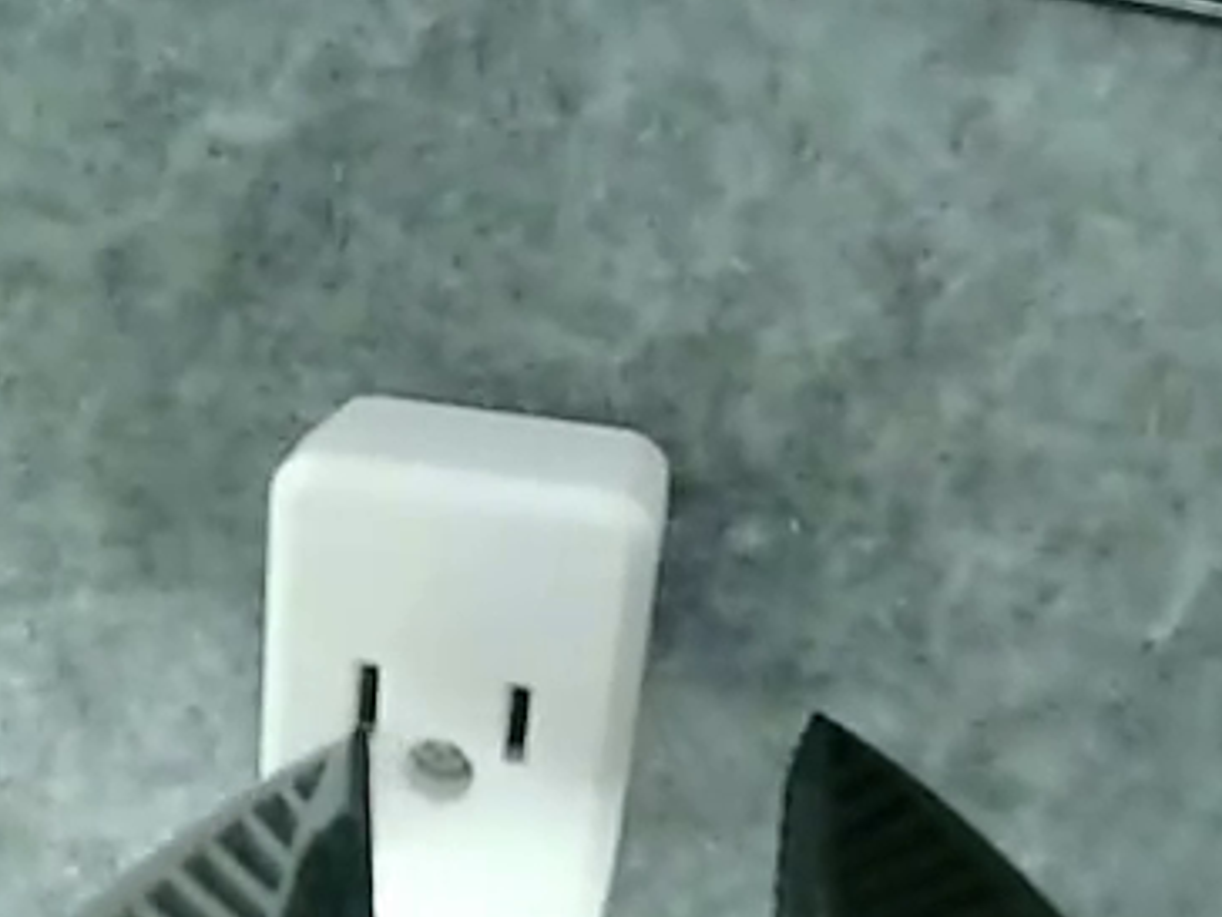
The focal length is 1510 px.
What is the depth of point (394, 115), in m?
0.127
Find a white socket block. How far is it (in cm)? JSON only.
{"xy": [461, 565], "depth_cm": 11.3}
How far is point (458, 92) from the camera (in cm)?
12.6
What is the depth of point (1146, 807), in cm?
13.5
